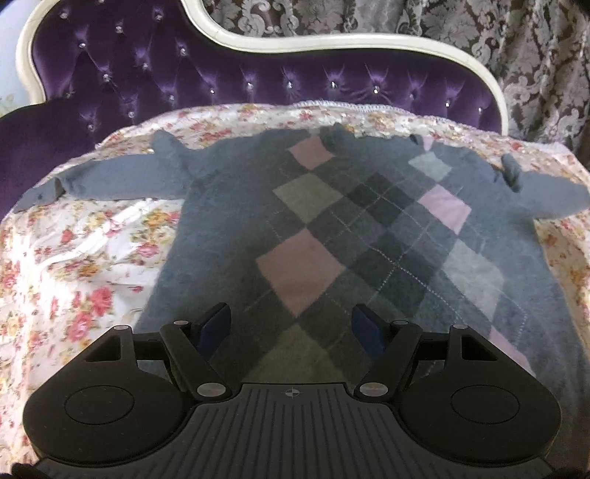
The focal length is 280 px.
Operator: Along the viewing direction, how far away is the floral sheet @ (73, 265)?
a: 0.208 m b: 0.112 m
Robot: a
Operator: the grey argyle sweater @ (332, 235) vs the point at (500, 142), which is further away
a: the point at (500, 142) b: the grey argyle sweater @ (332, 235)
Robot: a
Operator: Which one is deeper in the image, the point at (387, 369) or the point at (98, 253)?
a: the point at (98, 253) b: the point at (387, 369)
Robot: a
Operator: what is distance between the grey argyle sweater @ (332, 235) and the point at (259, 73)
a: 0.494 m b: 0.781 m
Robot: a
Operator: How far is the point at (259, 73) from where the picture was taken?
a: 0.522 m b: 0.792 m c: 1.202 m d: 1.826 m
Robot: a
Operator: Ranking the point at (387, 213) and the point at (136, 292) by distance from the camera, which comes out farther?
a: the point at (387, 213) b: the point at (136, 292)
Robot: a
